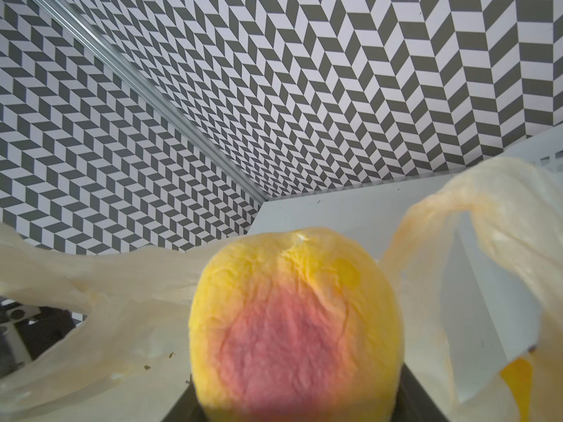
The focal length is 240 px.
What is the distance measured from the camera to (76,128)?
50.6 cm

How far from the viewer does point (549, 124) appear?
0.290m

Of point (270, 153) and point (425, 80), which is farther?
point (270, 153)

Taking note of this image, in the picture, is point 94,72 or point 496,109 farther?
point 94,72

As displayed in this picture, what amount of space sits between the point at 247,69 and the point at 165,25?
167 mm

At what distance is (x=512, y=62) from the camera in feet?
0.863

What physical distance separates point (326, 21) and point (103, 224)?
0.580m

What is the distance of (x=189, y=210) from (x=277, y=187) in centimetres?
26.2

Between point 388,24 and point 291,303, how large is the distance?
346mm

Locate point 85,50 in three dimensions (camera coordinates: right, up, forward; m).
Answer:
(-0.426, 0.325, 0.519)

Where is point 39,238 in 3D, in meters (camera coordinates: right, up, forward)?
(-0.485, -0.053, 0.469)

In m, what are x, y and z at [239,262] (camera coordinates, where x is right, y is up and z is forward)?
(-0.012, -0.014, 0.069)

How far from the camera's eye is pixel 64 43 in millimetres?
497

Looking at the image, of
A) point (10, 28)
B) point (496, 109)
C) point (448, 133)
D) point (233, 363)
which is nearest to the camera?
point (233, 363)

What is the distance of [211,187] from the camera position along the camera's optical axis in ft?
2.341

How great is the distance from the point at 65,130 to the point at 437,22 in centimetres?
66.5

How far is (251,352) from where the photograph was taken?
6.1 centimetres

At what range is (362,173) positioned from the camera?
0.510m

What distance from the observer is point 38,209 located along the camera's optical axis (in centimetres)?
46.8

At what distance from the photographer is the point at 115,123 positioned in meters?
0.554

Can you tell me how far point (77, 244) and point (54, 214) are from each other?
7.1 cm

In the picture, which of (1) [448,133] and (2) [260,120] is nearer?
(1) [448,133]

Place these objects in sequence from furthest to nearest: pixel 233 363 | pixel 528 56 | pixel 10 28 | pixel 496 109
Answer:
pixel 10 28 > pixel 496 109 > pixel 528 56 > pixel 233 363
